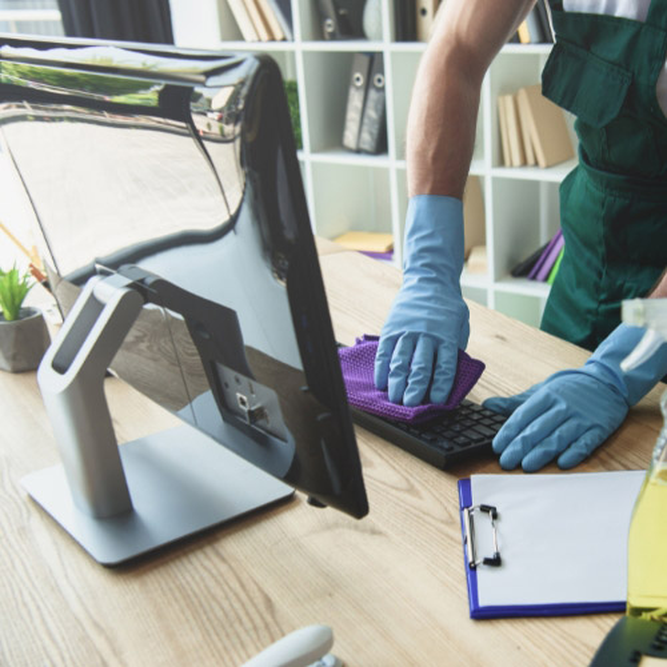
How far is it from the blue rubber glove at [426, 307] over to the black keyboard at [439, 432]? 0.29 m.
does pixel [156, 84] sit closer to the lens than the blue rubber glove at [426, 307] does Yes.
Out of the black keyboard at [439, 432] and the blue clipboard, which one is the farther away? The black keyboard.
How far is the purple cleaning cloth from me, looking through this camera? 1.73 m.
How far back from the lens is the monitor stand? 1.65 m.
